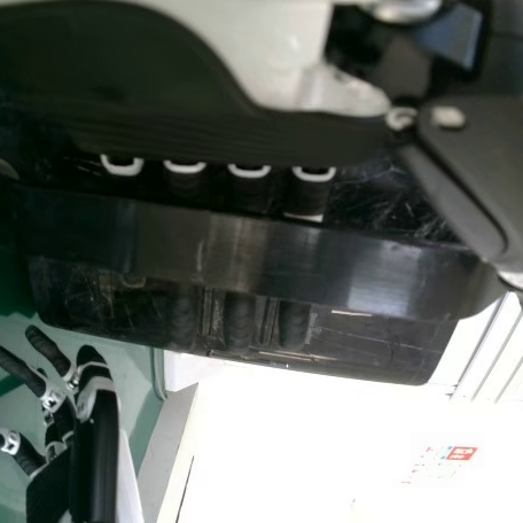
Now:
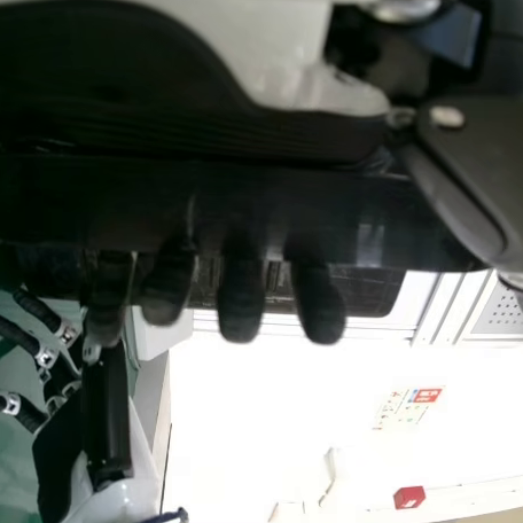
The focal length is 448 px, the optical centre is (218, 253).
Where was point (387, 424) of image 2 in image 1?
[416, 479]
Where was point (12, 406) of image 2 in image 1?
[10, 445]
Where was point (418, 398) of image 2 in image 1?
[451, 455]
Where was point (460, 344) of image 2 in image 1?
[501, 403]
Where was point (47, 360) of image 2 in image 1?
[52, 404]
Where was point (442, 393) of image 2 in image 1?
[476, 453]
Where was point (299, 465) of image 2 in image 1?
[322, 510]
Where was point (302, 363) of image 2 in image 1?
[335, 409]
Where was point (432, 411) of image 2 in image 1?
[465, 469]
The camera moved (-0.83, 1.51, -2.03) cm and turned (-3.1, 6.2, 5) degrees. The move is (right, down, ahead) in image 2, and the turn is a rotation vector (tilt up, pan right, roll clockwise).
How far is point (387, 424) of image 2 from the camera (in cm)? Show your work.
In image 1: (416, 479)
Lens distortion: too large to triangulate
Depth by eye ≈ 81.3 cm
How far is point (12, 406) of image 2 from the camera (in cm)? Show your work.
In image 1: (10, 445)
Lens distortion: too large to triangulate
Depth by eye ≈ 22.2 cm
